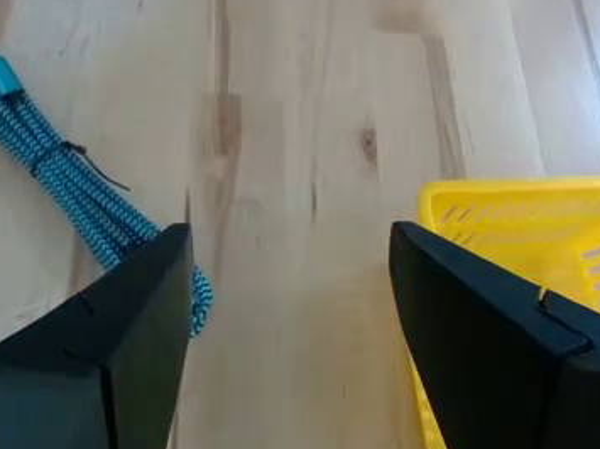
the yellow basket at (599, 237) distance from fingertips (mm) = 188
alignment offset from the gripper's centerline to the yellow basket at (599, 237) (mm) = right 139 and down 57
